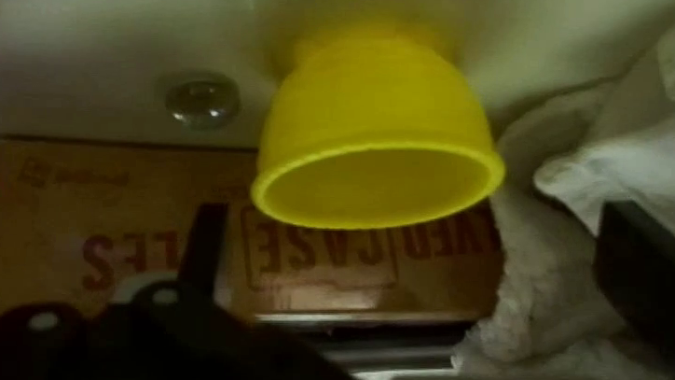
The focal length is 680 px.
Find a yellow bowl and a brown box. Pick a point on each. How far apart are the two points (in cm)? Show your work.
Yellow bowl: at (423, 165), depth ~ 17.7 cm
Brown box: at (92, 203), depth ~ 18.7 cm
Offset across the image ~ 8.9 cm
Depth offset = 18.7 - 17.7 = 1.0 cm
Straight-line distance = sqrt(offset across the image**2 + depth offset**2) = sqrt(8.9**2 + 1.0**2) = 9.0 cm
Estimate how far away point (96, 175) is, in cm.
19.1
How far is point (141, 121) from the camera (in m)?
0.190
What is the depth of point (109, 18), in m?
0.149
